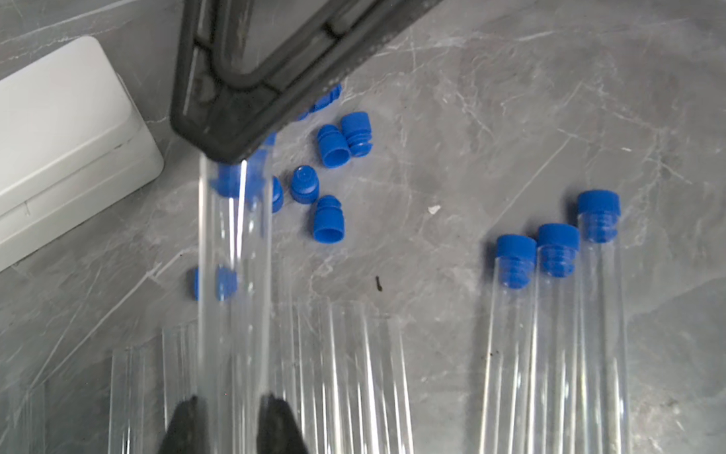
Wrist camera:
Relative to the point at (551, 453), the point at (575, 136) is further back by 50 mm.
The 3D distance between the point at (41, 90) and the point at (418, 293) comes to 208 mm.
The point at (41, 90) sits 184 mm from the camera.
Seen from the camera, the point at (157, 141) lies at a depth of 240 mm.
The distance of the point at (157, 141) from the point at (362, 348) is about 155 mm.
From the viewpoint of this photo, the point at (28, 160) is 173 mm away.
